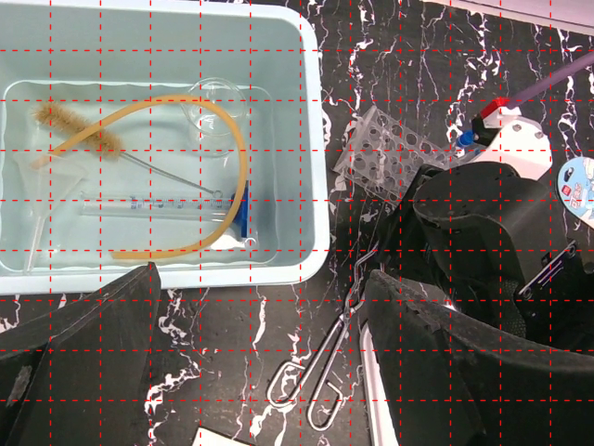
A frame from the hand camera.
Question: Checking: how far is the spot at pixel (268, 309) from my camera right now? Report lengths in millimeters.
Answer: Approx. 421 mm.

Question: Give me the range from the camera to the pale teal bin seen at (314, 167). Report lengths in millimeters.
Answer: Approx. 299 mm.

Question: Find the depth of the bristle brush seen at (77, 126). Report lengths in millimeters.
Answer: Approx. 388 mm.

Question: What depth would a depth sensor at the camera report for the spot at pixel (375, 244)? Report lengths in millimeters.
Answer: Approx. 457 mm.

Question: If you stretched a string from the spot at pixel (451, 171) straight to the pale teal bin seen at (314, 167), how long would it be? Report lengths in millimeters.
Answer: Approx. 93 mm.

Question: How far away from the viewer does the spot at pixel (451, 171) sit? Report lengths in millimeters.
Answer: Approx. 259 mm.

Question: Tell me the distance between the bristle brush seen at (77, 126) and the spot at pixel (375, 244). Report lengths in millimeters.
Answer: Approx. 339 mm.

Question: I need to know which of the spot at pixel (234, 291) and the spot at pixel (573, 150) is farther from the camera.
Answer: The spot at pixel (573, 150).

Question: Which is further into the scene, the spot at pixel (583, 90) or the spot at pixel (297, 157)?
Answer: The spot at pixel (583, 90).

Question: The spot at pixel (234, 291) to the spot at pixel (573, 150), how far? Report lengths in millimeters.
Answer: Approx. 464 mm.

